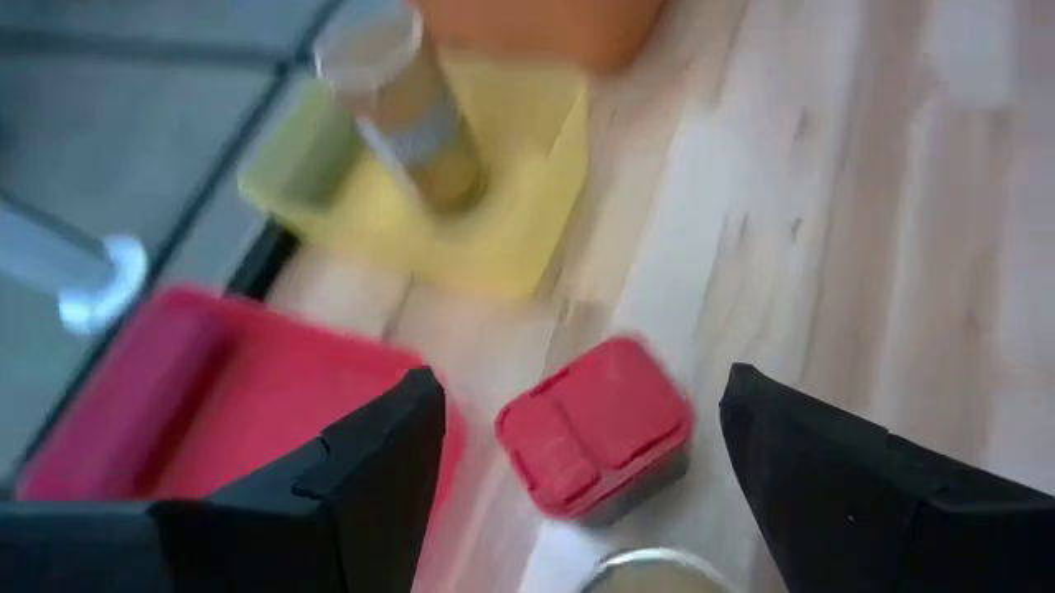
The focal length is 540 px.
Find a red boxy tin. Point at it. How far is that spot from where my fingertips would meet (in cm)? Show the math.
Where the fingertips would meet: pixel (582, 395), depth ≈ 11.0 cm
Red boxy tin: pixel (595, 430), depth ≈ 19.3 cm
Ahead = object depth - fingertip depth = 19.3 - 11.0 = 8.3 cm
Right of the fingertips ≈ 1.3 cm
Down from the fingertips ≈ 2.7 cm
Total distance = √(ahead² + right² + down²) = √(8.3² + 1.3² + 2.7²) = 8.8 cm
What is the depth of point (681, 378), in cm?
27.7
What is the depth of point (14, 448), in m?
1.463
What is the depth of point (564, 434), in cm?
19.4
